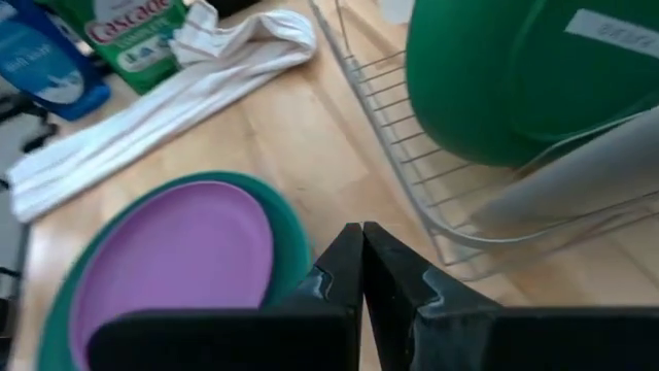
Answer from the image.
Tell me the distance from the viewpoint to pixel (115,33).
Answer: That's 48.0 centimeters.
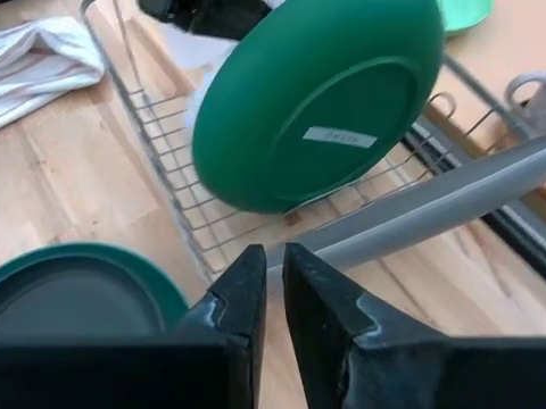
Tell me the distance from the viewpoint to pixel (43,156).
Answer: That's 44.6 centimeters.
